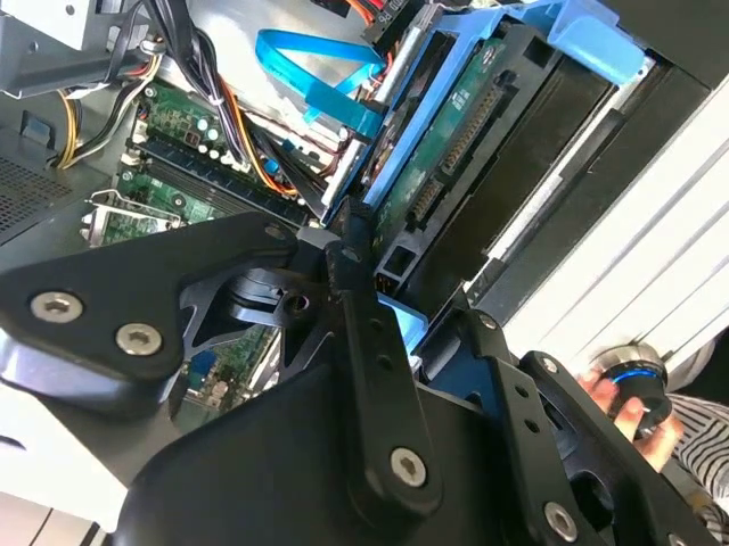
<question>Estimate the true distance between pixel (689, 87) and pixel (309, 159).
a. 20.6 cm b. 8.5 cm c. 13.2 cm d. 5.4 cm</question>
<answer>a. 20.6 cm</answer>
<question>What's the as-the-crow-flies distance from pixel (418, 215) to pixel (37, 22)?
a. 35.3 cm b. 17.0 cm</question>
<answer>b. 17.0 cm</answer>
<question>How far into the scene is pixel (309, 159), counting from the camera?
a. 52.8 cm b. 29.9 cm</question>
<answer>b. 29.9 cm</answer>
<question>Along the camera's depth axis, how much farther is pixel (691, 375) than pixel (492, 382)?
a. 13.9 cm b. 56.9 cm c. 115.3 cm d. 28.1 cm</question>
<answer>b. 56.9 cm</answer>
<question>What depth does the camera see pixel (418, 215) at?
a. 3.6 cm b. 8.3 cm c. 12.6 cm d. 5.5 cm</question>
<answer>c. 12.6 cm</answer>
